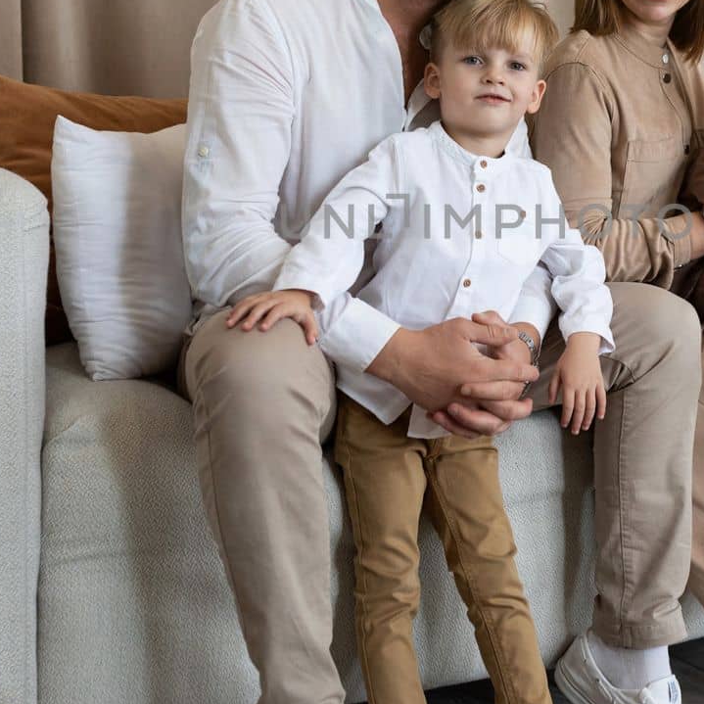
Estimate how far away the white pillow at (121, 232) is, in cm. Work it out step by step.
Opposite edges: (114, 131), (122, 380)
True span ≈ 31.6 cm
Span in the image = √((122 - 114)² + (380 - 131)²) = 249 px
Focal length ≈ 1330 px
Distance from the camera = focal length · true span / span in the image = 1330 · 31.6 / 249 = 168.8 cm
